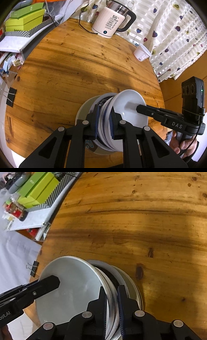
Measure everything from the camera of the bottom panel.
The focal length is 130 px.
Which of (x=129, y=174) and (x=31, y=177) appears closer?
(x=129, y=174)

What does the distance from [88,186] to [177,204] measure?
305 mm

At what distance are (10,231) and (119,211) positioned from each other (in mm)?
1055

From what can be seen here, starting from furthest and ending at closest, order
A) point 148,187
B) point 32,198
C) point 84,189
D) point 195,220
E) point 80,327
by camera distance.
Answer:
point 32,198 → point 84,189 → point 148,187 → point 195,220 → point 80,327

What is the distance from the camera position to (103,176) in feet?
1.217

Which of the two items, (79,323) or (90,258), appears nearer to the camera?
(79,323)

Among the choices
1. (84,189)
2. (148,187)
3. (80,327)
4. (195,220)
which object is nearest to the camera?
(80,327)

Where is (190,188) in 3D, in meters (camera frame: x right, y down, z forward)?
(0.195, -0.157, 0.204)

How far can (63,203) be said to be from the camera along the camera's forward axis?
1.376ft

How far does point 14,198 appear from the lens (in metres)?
0.627

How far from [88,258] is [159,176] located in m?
0.279

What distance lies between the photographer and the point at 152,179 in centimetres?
26.4

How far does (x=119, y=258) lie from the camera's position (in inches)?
9.07

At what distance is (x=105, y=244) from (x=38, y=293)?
0.163 meters

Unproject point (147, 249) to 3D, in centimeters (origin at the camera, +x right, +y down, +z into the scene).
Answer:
(7.6, -1.0, 21.0)

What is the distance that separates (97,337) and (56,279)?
0.376ft

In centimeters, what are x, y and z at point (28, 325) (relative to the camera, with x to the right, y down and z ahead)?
(-84.9, 76.9, 105.1)

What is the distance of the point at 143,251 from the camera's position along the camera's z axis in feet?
0.694

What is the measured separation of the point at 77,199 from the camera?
0.383 m

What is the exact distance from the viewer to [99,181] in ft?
1.202

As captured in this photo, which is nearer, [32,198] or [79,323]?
[79,323]

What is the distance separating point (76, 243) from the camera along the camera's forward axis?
11.86 inches

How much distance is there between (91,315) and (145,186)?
0.306 metres
